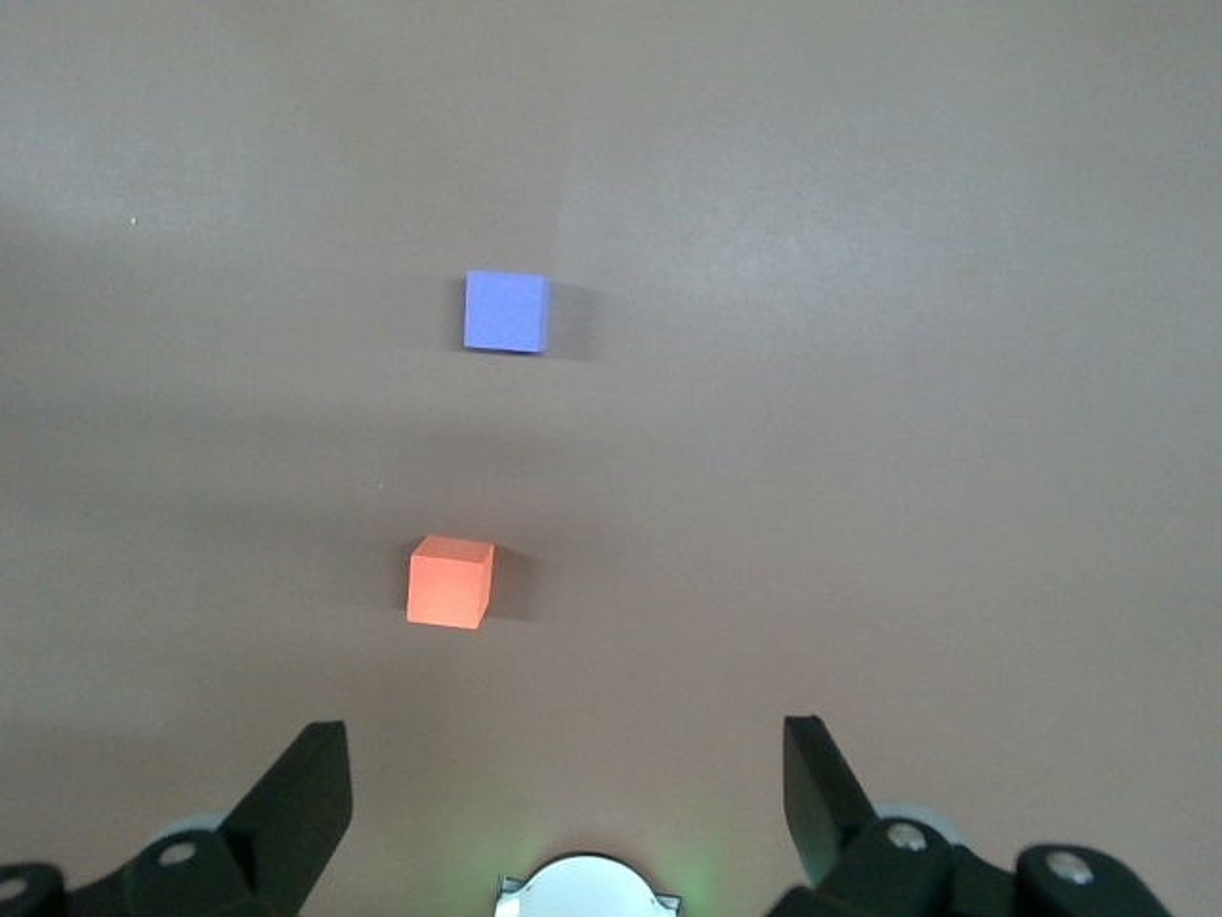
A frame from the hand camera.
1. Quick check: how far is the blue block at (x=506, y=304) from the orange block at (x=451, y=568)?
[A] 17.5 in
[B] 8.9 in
[B]
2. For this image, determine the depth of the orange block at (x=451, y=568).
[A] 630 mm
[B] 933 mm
[A]
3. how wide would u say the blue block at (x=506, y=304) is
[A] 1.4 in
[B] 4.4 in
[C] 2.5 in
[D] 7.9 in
[C]
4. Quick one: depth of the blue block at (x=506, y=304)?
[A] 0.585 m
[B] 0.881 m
[A]
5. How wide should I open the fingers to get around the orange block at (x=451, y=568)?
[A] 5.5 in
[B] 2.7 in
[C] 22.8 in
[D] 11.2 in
[B]
